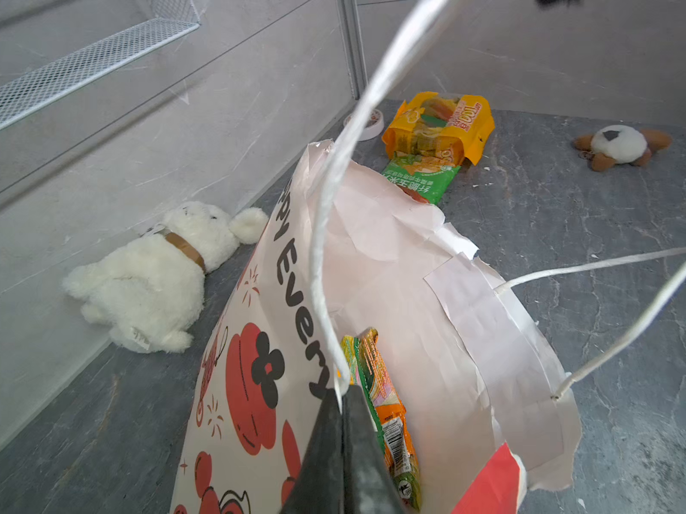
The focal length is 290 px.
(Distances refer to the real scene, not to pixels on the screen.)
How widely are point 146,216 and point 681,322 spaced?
711mm

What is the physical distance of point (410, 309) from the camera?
266 millimetres

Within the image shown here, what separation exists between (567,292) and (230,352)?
38.0 cm

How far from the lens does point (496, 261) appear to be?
0.392m

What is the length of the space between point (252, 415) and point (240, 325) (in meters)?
0.043

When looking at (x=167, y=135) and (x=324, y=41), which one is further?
(x=324, y=41)

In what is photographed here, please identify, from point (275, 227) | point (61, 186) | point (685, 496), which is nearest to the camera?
point (275, 227)

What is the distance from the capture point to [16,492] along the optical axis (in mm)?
359

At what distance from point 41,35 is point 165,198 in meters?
0.225

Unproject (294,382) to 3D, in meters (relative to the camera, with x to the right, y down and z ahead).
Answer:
(-0.019, 0.045, 0.113)

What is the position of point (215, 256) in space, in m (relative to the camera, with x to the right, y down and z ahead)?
(-0.205, -0.002, 0.461)

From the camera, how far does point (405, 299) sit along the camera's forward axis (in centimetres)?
26.6

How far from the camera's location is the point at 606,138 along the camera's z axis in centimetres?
43.3

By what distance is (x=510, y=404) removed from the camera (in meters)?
0.203

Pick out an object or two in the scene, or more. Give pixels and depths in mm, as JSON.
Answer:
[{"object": "yellow-orange packet", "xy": [436, 124], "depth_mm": 501}]

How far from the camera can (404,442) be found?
23.6 cm

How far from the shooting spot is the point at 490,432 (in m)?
0.203

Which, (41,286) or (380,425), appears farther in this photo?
(41,286)
